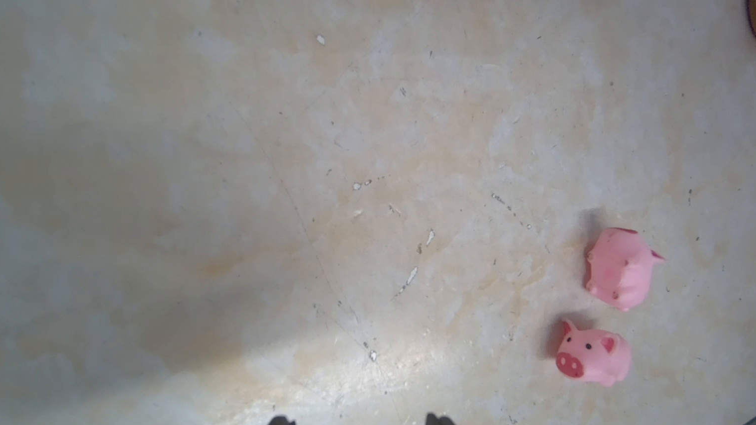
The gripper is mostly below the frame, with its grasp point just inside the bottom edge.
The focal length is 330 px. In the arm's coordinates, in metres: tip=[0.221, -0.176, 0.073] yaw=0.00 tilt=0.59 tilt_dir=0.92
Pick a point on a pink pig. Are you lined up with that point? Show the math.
Pink pig: pixel (620, 257)
Going straight down, the gripper lands at: (298, 350)
Gap right in the image ≈ 0.186 m
Gap up in the image ≈ 0.035 m
Image right, in the arm's axes = (cos(yaw), sin(yaw)) = (cos(0.00), sin(0.00)) = (1.000, 0.000)
Image up, in the arm's axes = (-sin(yaw), cos(yaw)) = (0.000, 1.000)
Move = gap right × image right + gap up × image up = 0.186 × (1.000, 0.000) + 0.035 × (0.000, 1.000) = (0.186, 0.035) m
New position = tip + move = (0.221, -0.176) + (0.186, 0.035) = (0.407, -0.141) m
Distance to move = √(0.186² + 0.035²) = 0.189 m
Lined up (within 0.02 m)? 0.189 ≥ 0.02, so no
